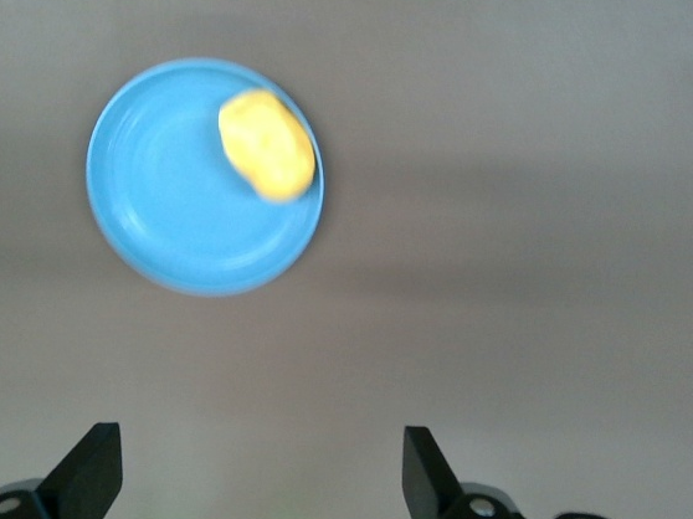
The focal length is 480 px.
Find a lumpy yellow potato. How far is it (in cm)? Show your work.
Position in the image: (266, 144)
Edge pixels: (230, 100), (305, 190)
Apparent size = sqrt((305 - 230)^2 + (190 - 100)^2) = 117 px
Physical size ≈ 9.0 cm
Depth = focal length * physical size / apparent size = 480 * 9.0 / 117 = 36.9 cm
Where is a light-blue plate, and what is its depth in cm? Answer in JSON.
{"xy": [172, 198], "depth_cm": 42.9}
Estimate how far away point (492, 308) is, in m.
0.484
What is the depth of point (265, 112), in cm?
36.4
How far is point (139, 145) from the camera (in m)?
0.411
